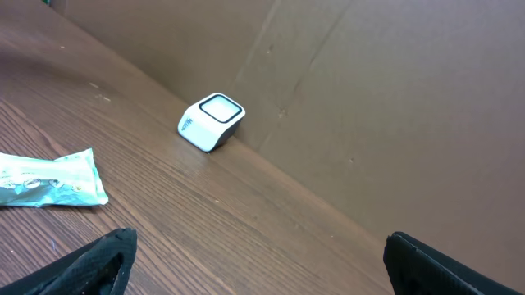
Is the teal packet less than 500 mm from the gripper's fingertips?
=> yes
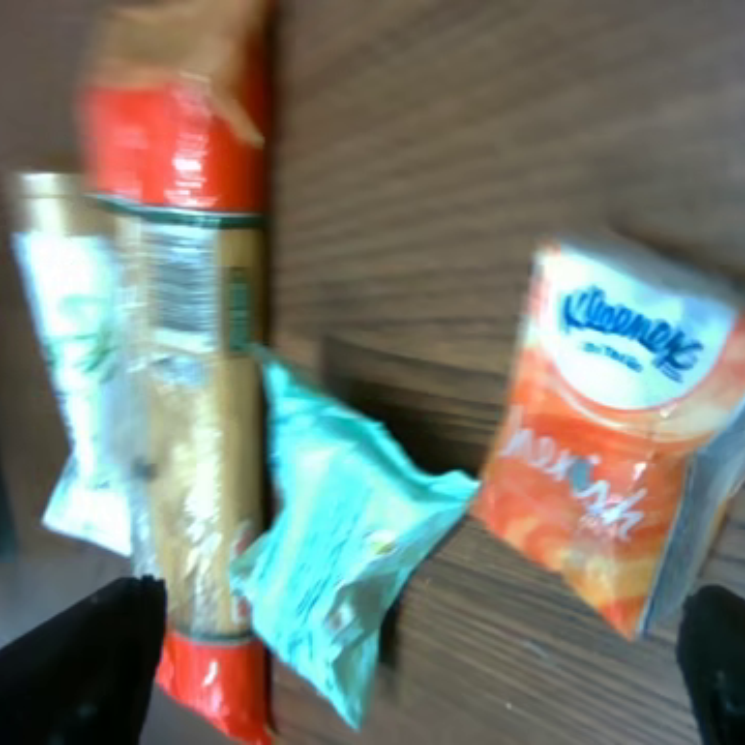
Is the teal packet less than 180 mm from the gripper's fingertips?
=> yes
